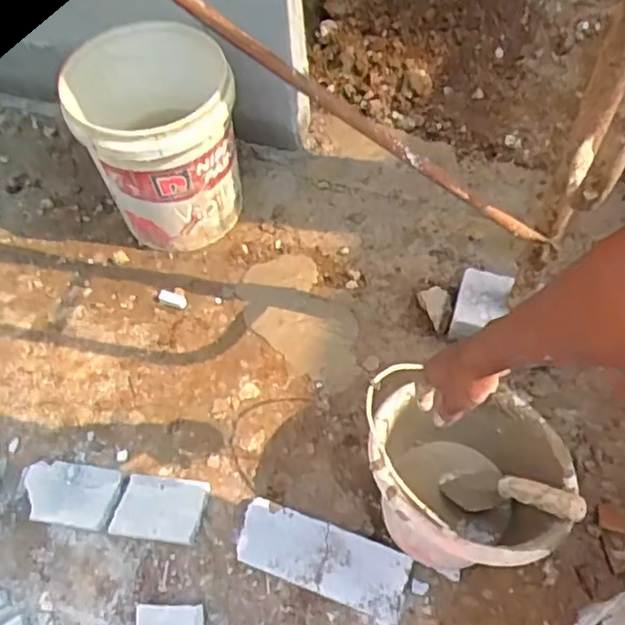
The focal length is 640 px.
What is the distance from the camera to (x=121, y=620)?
101.2 centimetres

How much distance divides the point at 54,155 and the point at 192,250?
59.2 centimetres

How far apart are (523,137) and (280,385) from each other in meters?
0.882

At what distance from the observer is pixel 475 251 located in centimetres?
142.9

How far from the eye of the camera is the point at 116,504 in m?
1.103

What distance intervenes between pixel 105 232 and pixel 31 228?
207mm

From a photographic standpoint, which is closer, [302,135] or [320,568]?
[320,568]

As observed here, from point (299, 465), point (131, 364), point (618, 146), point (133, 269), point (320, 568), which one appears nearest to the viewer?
point (618, 146)

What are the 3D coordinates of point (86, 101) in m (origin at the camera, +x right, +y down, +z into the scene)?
(-0.487, -0.454, 1.367)

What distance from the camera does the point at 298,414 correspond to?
1.210 meters

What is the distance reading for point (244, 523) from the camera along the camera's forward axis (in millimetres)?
1068

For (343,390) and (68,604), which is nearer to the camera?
(68,604)

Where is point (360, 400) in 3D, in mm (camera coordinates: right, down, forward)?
(93, 171, 1237)

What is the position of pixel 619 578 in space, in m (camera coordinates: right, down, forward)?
(0.510, 0.442, 1.058)

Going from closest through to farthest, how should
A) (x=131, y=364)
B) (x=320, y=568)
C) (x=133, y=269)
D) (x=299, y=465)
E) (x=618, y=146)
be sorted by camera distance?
(x=618, y=146) → (x=320, y=568) → (x=299, y=465) → (x=131, y=364) → (x=133, y=269)

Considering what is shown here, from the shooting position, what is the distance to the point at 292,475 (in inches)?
44.64

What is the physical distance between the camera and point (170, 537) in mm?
1073

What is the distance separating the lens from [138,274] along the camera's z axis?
1482 millimetres

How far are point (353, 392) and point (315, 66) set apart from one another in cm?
98.8

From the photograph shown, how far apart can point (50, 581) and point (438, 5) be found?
5.385 feet

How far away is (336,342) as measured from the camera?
1.329m

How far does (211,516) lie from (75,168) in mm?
1074

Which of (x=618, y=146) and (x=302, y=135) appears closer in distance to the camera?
(x=618, y=146)
